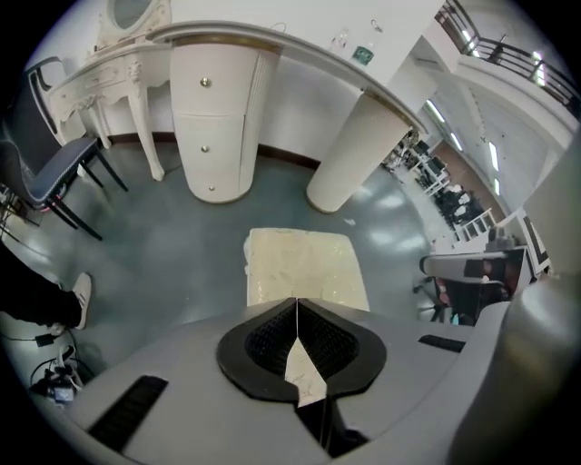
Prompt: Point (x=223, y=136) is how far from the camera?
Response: about 0.38 m

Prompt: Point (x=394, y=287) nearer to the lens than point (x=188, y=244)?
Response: no

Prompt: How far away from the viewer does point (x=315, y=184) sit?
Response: about 0.80 m

